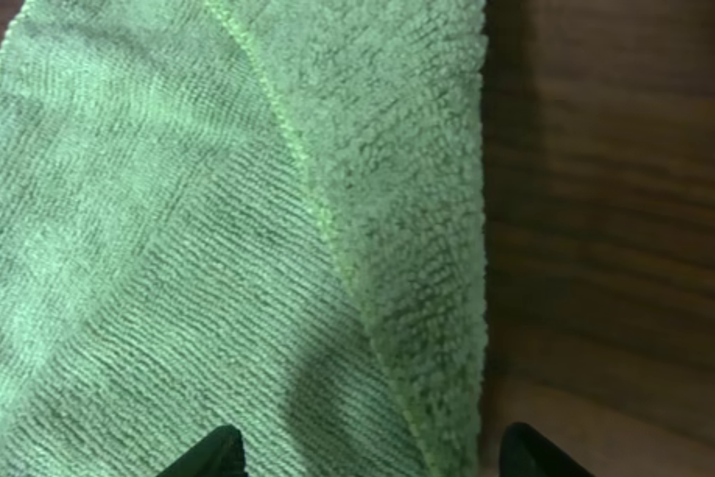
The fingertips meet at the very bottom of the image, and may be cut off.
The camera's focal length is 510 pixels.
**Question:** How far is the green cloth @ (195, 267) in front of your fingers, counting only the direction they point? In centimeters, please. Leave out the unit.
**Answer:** 4.9

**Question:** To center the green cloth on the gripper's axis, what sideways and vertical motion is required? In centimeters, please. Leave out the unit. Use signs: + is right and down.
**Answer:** -4.5, -1.9

